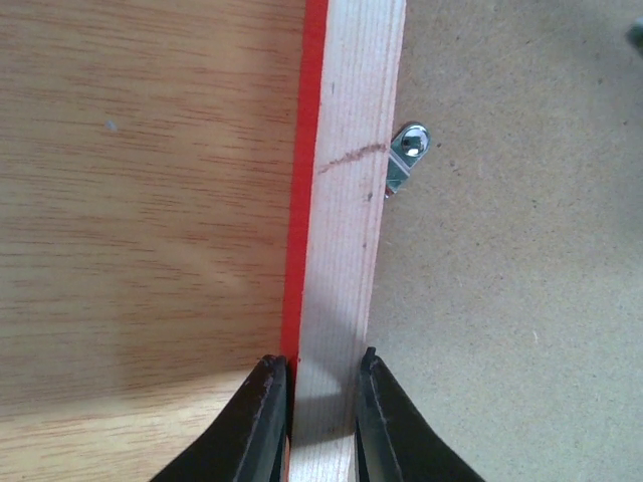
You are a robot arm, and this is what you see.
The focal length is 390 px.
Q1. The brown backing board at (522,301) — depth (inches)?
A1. approx. 4.4 in

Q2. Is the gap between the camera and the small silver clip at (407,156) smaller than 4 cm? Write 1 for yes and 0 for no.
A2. 0

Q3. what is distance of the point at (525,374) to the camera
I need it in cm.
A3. approx. 11.8 cm

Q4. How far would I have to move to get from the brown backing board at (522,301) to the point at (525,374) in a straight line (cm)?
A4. approx. 2.5 cm

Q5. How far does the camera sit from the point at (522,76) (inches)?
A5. approx. 3.7 in

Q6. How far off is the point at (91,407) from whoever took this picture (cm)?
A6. approx. 9.5 cm

